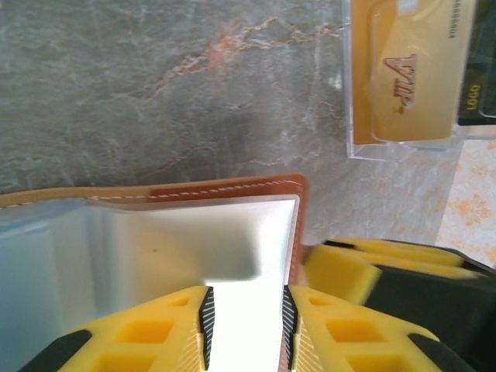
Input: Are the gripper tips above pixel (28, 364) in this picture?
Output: Yes.
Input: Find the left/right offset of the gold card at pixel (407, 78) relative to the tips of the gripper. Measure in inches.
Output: Right by 3in.
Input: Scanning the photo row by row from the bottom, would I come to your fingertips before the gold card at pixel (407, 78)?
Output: Yes.
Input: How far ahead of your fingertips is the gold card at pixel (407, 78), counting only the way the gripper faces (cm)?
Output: 11cm.
